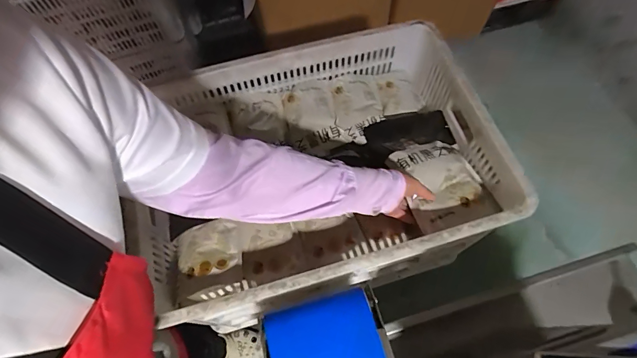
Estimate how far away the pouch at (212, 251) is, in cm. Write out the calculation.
Endpoints: (174, 245), (242, 245)
Physical size ≈ 11.3 cm
Size in the image = 242 - 174 = 68 px
Focal length ≈ 360 px
Distance = focal length * physical size / size in the image = 360 * 11.3 / 68 = 59.8 cm
